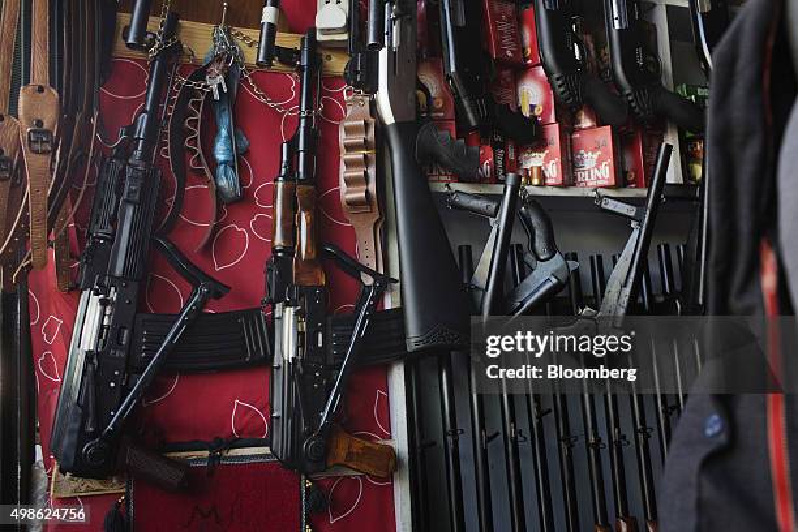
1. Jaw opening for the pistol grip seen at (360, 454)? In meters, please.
Approximately 0.044 m.
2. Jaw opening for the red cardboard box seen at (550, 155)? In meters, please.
Approximately 0.097 m.
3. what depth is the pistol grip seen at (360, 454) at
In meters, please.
Approximately 1.616 m.
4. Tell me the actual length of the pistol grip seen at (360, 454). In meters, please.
Approximately 0.101 m.
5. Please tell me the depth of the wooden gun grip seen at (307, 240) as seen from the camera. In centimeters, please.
Approximately 166.5 cm.
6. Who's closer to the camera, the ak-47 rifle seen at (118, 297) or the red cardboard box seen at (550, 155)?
The ak-47 rifle.
